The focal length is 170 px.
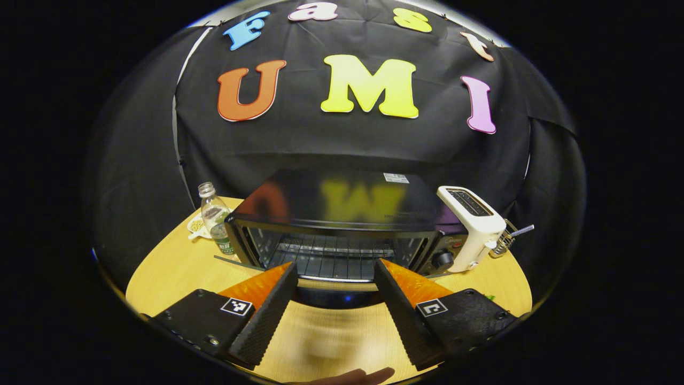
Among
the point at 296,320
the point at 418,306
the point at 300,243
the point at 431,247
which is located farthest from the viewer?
the point at 300,243

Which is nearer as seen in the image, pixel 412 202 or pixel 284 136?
pixel 412 202

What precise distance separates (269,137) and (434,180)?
617mm

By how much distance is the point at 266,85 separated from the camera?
17.79 inches

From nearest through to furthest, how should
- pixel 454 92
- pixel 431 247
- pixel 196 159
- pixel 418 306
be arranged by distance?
1. pixel 418 306
2. pixel 431 247
3. pixel 454 92
4. pixel 196 159

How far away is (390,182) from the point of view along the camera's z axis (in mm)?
284

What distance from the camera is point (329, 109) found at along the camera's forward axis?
497mm

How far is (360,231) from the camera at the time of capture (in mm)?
169

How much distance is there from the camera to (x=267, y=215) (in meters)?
0.184

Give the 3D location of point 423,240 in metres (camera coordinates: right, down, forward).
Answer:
(0.104, 0.062, 0.187)

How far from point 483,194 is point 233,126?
3.500 feet

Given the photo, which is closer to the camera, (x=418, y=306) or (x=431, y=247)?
(x=418, y=306)

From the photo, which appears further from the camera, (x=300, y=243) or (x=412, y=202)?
(x=300, y=243)

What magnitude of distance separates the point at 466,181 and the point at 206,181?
1114mm

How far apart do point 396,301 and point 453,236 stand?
0.124m

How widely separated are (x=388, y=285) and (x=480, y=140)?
0.692 meters

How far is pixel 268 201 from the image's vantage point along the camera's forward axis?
216mm

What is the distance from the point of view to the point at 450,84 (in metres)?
0.397

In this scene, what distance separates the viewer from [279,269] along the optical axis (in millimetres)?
128

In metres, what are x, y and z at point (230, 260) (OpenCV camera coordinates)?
(-0.228, 0.151, 0.278)

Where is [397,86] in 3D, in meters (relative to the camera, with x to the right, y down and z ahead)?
(0.200, -0.429, 0.448)

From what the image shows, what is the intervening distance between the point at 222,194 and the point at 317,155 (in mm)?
487

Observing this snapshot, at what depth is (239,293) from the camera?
80 millimetres
